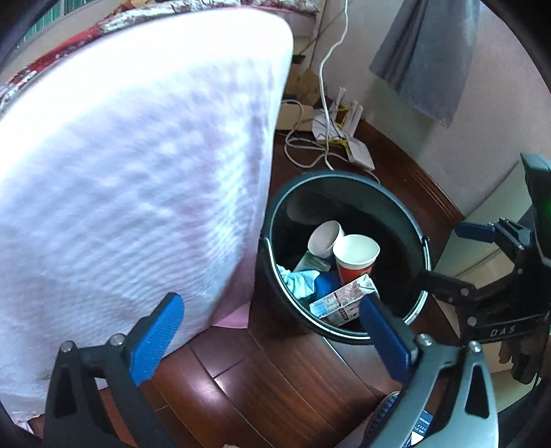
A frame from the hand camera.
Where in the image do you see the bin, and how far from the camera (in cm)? (348, 179), 29.3 centimetres
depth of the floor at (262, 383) ~35.2 centimetres
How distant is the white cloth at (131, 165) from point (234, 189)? ~6.6 centimetres
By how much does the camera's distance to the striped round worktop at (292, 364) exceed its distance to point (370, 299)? not in frame
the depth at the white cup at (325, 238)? ~36.7 centimetres
